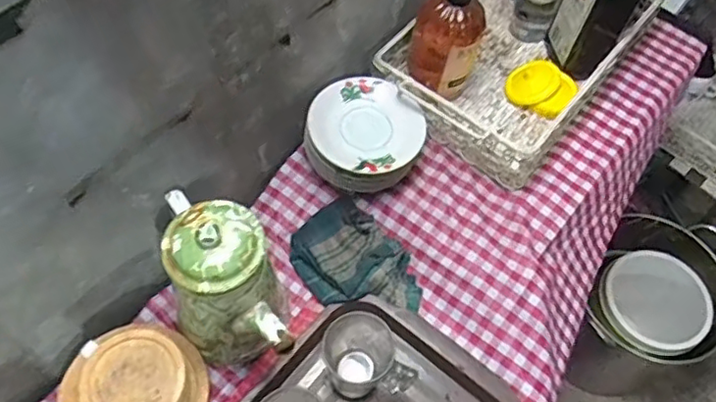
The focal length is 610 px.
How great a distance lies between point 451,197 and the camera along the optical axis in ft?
2.673

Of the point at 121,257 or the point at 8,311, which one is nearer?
the point at 8,311

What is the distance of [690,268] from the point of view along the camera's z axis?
1.341 metres

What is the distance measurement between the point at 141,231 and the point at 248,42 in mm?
241

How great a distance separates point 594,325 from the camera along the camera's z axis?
122.1 centimetres

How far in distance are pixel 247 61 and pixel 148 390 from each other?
13.84 inches

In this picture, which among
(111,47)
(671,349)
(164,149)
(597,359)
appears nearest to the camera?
(111,47)

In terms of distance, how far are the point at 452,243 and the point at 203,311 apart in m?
0.328

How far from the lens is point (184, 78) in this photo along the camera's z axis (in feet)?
1.916

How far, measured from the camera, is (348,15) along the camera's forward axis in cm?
76.9

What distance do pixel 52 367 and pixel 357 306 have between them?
0.356m

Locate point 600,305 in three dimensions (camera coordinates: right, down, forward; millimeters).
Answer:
(520, 224, 1312)

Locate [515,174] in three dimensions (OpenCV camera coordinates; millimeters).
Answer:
(204, -35, 794)

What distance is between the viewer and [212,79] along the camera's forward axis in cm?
61.8

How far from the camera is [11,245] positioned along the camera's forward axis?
0.533 meters

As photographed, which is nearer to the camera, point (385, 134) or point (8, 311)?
point (8, 311)

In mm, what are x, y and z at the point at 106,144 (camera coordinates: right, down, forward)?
(-230, -52, 560)

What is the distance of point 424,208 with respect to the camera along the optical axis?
0.805m

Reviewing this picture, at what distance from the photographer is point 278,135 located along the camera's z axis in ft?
2.659

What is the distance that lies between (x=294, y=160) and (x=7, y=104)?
428mm

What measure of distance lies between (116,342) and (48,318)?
0.275ft

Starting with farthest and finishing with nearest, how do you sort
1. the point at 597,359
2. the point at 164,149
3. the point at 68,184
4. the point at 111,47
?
the point at 597,359
the point at 164,149
the point at 68,184
the point at 111,47

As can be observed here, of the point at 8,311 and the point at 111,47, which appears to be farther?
the point at 8,311
